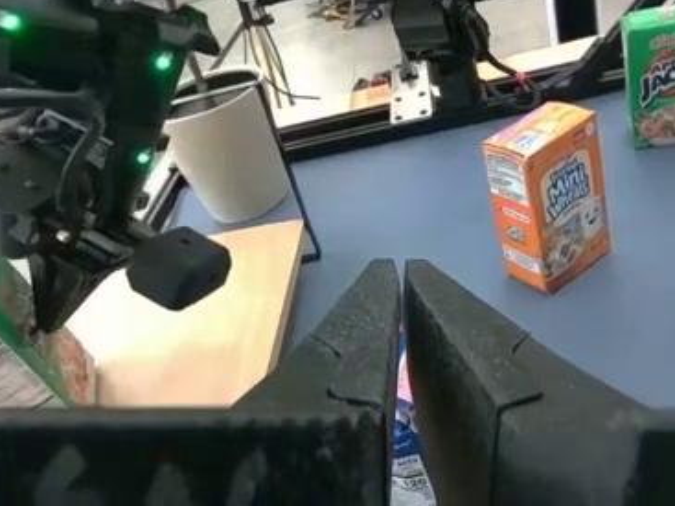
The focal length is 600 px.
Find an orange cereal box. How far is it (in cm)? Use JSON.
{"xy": [543, 155], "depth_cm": 39.3}
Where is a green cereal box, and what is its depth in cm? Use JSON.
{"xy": [674, 35], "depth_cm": 50.1}
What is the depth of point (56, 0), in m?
0.287
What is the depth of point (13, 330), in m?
0.345
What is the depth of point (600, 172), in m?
0.428
